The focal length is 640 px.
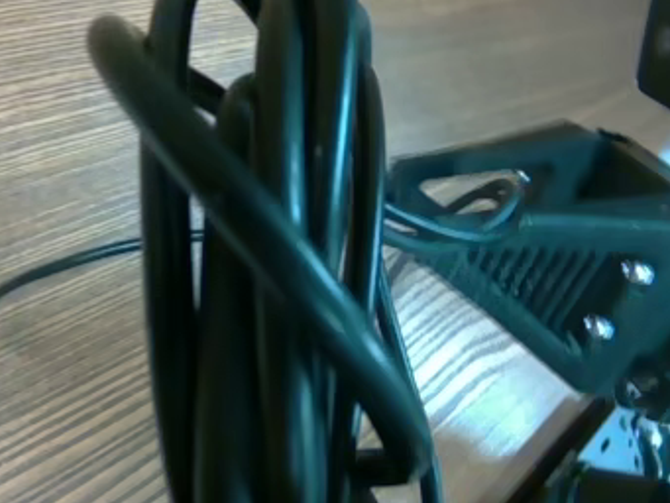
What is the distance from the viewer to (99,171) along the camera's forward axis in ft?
0.989

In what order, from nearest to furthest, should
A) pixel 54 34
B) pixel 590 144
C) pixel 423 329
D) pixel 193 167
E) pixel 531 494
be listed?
pixel 193 167, pixel 590 144, pixel 54 34, pixel 423 329, pixel 531 494

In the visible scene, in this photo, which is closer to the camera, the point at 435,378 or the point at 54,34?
the point at 54,34

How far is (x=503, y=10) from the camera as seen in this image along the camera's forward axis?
1.812 feet

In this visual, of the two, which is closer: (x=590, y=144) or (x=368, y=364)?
(x=368, y=364)

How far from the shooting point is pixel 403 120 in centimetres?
45.1

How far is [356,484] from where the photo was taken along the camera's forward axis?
0.256 feet

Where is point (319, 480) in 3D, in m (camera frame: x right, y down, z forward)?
(-0.002, 0.024, 0.067)

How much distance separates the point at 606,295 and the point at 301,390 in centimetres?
15.2

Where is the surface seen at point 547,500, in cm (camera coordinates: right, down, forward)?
(14.6, 17.3, 45.6)

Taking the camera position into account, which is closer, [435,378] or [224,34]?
[224,34]

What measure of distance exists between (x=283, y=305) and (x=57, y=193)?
25.9 centimetres

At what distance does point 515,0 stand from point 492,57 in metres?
0.077

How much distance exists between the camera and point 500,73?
0.535 m

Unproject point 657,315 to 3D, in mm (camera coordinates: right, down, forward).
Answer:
(95, 19, 197)

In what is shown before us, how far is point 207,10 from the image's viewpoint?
0.354m

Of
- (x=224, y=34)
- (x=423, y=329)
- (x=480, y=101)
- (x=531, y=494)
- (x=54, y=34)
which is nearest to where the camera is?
(x=54, y=34)

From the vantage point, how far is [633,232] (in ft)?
0.595

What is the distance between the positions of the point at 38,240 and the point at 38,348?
49 millimetres

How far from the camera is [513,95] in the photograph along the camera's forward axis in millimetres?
544

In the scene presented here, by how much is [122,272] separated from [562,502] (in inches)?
13.77

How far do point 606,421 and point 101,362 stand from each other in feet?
1.319

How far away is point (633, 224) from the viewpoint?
0.181 meters
